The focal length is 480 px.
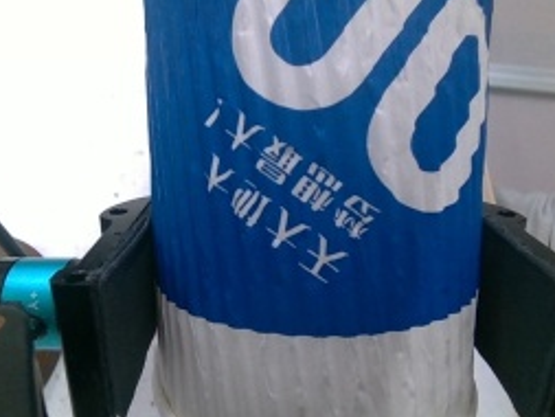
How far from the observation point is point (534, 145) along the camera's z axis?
3.696 feet

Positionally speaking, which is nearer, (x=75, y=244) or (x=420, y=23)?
(x=420, y=23)

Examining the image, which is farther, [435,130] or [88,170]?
[88,170]

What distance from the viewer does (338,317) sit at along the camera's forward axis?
0.07 metres

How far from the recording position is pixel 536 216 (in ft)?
1.12

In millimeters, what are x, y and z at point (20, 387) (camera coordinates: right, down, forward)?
(-29, 20, 52)

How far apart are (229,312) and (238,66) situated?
34 mm

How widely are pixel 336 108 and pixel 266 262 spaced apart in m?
0.02

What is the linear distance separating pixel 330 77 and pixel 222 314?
0.04 meters

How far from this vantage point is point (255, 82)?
6.2 cm

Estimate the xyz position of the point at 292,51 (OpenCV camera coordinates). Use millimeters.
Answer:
(2, -20, 61)

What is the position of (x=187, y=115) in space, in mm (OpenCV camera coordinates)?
(-13, -13, 66)

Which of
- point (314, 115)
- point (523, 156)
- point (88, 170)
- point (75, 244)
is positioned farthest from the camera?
point (523, 156)

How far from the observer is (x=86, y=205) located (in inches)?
10.35

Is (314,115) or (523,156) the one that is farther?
(523,156)

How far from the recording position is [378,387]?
0.219ft

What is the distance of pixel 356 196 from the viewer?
0.208ft

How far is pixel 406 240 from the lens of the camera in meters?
0.07

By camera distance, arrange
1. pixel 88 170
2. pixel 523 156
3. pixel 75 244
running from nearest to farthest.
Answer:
pixel 75 244, pixel 88 170, pixel 523 156

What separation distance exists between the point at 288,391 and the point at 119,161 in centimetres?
24.1

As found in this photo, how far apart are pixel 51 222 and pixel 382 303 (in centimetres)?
23.6

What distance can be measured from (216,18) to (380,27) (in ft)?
0.07

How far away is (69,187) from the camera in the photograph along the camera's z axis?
270 millimetres
